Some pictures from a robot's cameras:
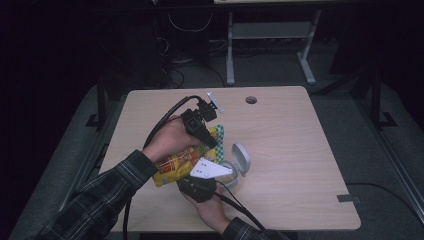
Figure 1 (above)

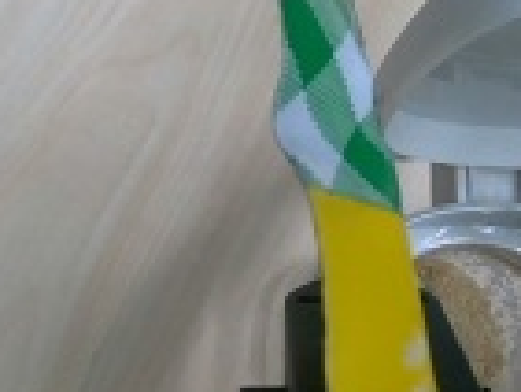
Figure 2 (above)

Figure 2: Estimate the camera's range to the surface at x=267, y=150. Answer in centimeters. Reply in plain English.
Looks like 28.1 centimetres.
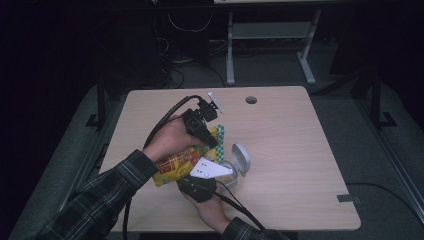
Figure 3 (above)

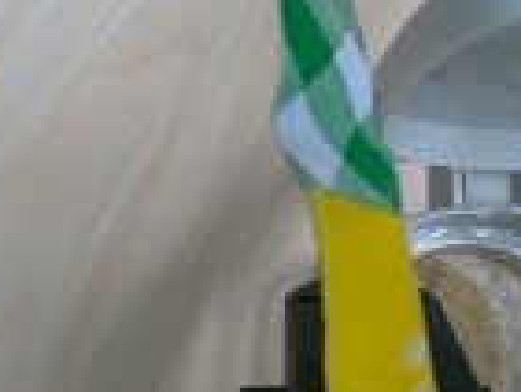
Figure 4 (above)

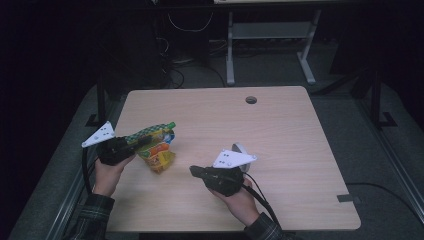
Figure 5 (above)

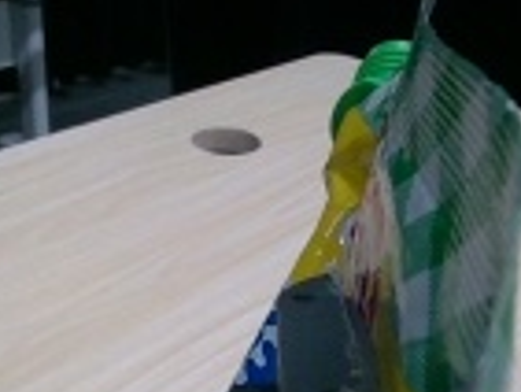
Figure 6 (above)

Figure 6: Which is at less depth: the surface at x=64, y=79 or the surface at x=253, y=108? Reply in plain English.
The surface at x=253, y=108 is in front.
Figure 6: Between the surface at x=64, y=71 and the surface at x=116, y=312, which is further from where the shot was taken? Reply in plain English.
It's the surface at x=64, y=71.
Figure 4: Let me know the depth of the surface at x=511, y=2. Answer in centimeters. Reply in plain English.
The camera is 11.4 centimetres from the surface at x=511, y=2.
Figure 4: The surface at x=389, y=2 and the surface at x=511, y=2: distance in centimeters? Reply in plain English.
Just about 19.1 centimetres.
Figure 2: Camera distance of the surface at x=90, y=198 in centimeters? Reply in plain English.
I'd estimate 26.8 centimetres.
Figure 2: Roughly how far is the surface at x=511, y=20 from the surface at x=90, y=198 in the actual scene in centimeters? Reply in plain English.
18.1 centimetres
